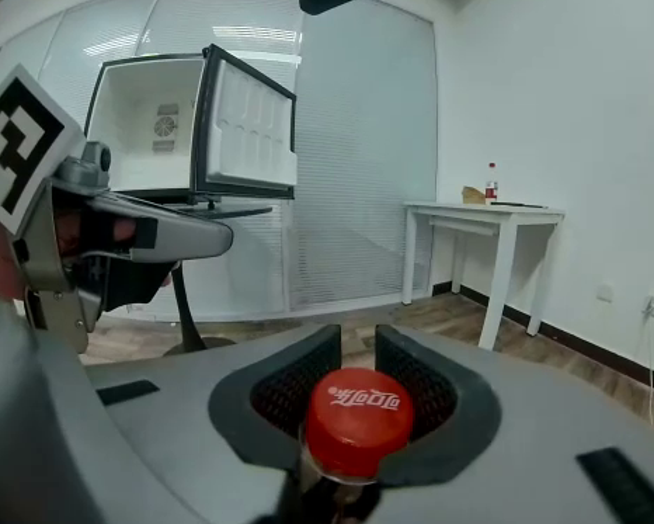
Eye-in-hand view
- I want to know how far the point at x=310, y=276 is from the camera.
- Maybe 135.7 centimeters.
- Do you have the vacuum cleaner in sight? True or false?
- false
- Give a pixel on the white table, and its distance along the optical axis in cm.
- x=489, y=221, 70.3 centimeters
